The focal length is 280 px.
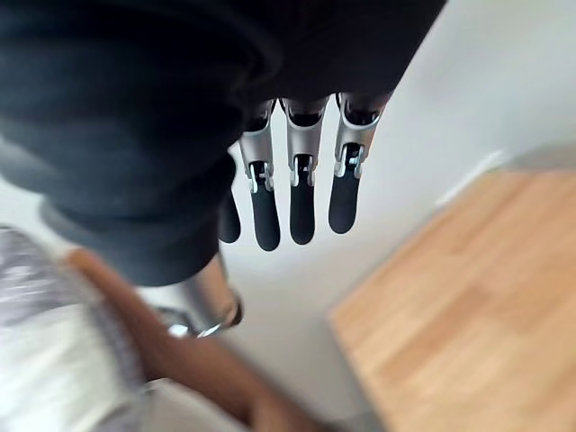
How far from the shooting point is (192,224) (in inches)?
2.85

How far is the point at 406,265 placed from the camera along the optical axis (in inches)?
28.49

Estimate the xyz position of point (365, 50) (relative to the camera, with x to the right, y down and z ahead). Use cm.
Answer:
(2.2, -4.3, 6.9)

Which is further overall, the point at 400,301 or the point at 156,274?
the point at 400,301

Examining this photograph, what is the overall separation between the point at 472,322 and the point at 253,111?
0.57 m

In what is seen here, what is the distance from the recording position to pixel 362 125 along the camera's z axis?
0.12 metres

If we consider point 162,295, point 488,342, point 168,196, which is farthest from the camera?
point 488,342

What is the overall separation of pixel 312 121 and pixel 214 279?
0.283 ft

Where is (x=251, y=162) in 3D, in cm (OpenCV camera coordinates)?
(-1.2, -3.5, 14.6)

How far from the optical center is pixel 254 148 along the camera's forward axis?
140 mm

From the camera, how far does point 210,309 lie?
0.10 m

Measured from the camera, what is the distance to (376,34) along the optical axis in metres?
0.07

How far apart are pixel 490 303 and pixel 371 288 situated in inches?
11.66

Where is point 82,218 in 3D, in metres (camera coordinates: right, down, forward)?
(-0.045, -0.003, 0.066)

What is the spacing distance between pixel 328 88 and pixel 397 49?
0.02 m

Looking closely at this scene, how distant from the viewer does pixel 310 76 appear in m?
0.07

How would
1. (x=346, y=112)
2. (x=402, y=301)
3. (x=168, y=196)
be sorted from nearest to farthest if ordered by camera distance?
(x=168, y=196), (x=346, y=112), (x=402, y=301)

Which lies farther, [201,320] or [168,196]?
[201,320]

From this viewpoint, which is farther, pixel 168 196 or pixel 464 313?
pixel 464 313

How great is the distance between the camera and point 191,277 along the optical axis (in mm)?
87

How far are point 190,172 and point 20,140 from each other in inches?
1.18

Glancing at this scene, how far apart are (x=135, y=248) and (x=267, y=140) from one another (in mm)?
90

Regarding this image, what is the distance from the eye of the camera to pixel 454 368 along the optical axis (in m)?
0.47
